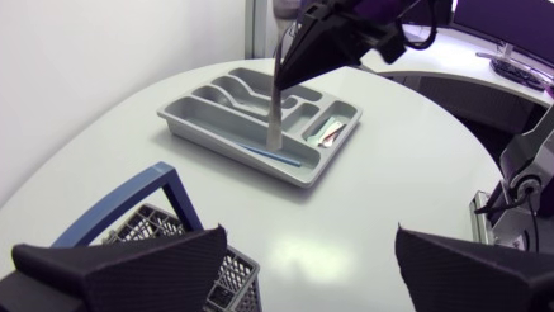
Is the basket @ column 232, row 310 more than 0.5 m from where the picture was taken? Reply YES or NO.
Answer: NO
Distance of pixel column 487, row 161 relative to the basket @ column 232, row 310 (meters)?
Answer: My estimate is 0.62 m.
Camera-to-pixel column 500, row 98 range (meters)?
Answer: That's 1.74 m.
Estimate the distance between the camera and pixel column 72, row 161. Answer in meters.
Answer: Its depth is about 0.52 m.
Please compute the straight-line distance between pixel column 302, row 303 and pixel column 420, row 176. Answer in meters.
Answer: I get 0.33 m.
Out of pixel column 302, row 303 and pixel column 487, row 161, which one is the farther away?
Answer: My answer is pixel column 487, row 161.
I want to know how far pixel column 443, row 72 is from pixel column 500, row 98. Answer in meters.
Answer: The distance is about 1.33 m.
How distant is pixel column 81, row 122 from pixel column 72, row 161 (meters)?
Answer: My estimate is 0.16 m.
